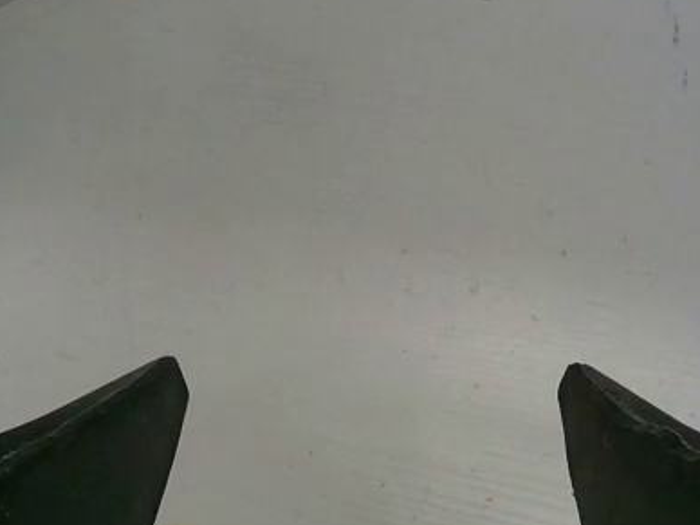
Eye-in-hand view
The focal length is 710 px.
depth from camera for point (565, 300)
32.4 cm.
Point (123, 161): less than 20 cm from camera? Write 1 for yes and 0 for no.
0
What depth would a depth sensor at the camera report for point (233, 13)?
45.2 cm.
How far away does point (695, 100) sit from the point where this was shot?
36.8 cm.
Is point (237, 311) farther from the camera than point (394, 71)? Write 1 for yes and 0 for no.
0
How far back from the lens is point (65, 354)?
35.1 cm.
